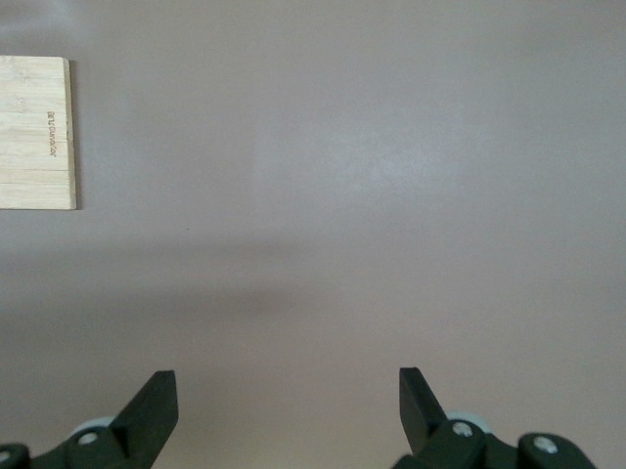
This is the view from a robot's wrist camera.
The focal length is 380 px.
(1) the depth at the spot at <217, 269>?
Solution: The depth is 63.6 centimetres.
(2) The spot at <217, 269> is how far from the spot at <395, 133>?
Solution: That's roughly 36.9 centimetres.
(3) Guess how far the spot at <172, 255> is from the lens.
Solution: The camera is 63.4 centimetres from the spot at <172, 255>.
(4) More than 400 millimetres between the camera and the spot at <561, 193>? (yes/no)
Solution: yes
